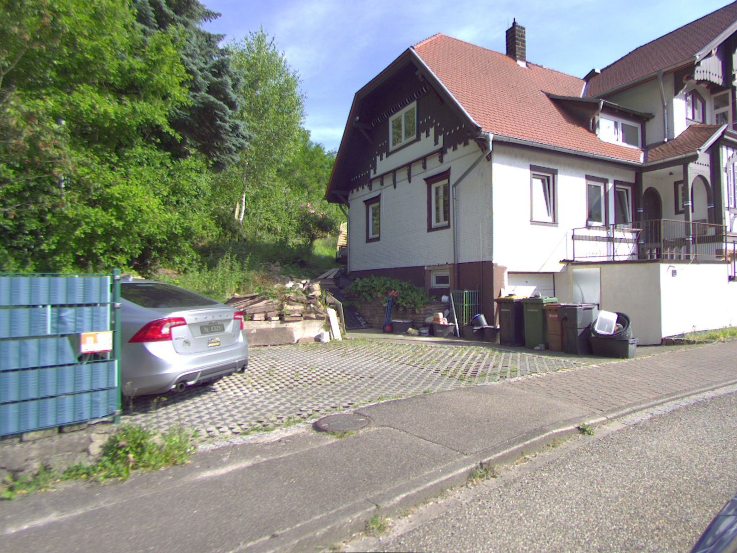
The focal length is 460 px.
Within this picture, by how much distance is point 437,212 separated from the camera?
14.0 meters

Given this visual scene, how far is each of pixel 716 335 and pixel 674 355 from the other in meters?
3.32

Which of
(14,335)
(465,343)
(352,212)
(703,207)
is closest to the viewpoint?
(14,335)

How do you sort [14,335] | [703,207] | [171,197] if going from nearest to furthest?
[14,335] < [171,197] < [703,207]

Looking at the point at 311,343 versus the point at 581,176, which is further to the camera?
the point at 581,176

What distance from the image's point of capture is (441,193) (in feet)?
52.7

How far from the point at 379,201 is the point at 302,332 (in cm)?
745

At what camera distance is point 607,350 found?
823 cm

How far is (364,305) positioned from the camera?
1400 centimetres

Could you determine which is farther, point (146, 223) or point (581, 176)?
point (581, 176)

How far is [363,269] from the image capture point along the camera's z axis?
17704 millimetres

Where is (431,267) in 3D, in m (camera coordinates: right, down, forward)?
(1.92, -0.24, 13.78)

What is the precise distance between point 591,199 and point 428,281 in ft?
19.0

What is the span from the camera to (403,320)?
11992 millimetres

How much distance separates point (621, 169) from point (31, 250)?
16.1m

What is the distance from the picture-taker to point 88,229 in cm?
963

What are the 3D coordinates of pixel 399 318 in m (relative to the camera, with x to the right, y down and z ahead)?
(0.87, 1.11, 12.60)

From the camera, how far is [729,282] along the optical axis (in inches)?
464

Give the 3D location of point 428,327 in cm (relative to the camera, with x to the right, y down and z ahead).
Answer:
(154, 125, 1168)

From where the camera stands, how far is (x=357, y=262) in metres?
18.2

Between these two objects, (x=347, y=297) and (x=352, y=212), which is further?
(x=352, y=212)

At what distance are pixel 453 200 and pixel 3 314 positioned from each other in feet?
36.3

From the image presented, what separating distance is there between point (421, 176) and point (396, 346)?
6556 mm
